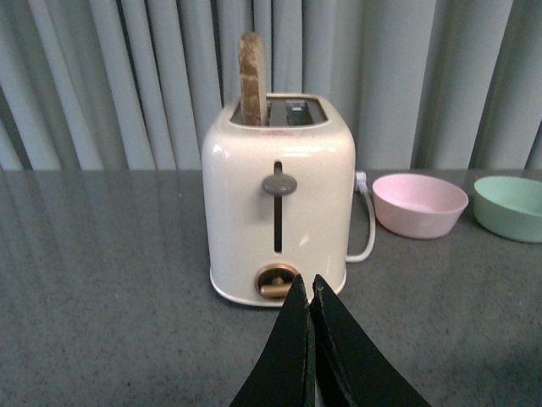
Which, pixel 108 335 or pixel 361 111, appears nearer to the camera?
pixel 108 335

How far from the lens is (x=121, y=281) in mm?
352

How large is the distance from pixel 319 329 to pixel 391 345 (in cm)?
23.8

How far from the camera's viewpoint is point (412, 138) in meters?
0.602

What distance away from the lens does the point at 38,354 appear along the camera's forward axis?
27.3 cm

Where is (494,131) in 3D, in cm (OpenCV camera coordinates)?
(41.0, -14.0, 61.2)

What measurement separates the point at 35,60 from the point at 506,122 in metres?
0.824

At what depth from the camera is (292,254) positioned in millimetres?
277

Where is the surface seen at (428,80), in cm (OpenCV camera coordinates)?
(27.4, -22.0, 58.1)

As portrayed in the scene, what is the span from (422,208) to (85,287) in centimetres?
43.9

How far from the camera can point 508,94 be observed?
0.575 m

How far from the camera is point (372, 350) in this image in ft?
0.222

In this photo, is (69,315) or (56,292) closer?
(69,315)

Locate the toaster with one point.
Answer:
[279, 197]

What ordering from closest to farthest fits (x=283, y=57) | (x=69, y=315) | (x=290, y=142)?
(x=290, y=142)
(x=69, y=315)
(x=283, y=57)

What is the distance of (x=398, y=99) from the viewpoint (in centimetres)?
56.7

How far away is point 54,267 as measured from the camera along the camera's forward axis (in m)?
0.375

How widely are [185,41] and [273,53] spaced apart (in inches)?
5.58
